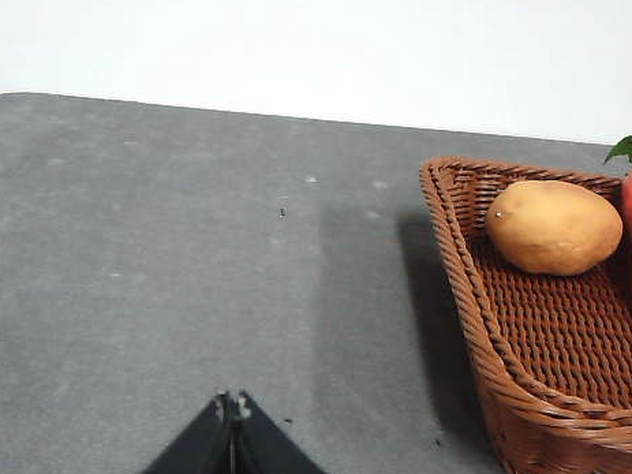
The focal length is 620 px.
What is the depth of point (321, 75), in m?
0.697
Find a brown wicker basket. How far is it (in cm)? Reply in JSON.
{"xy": [564, 351], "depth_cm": 35.1}
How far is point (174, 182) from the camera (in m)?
0.538
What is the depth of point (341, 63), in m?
0.690
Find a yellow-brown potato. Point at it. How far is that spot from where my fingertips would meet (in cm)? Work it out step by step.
Where the fingertips would meet: at (232, 412), depth ~ 13.3 cm
Yellow-brown potato: at (552, 226), depth ~ 39.0 cm
Forward = object depth - fingertip depth = 39.0 - 13.3 = 25.7 cm
Right of the fingertips ~ 20.0 cm
Down from the fingertips ~ -6.5 cm
Straight-line distance = sqrt(forward**2 + right**2 + down**2) = sqrt(25.7**2 + 20.0**2 + (-6.5)**2) = 33.2 cm
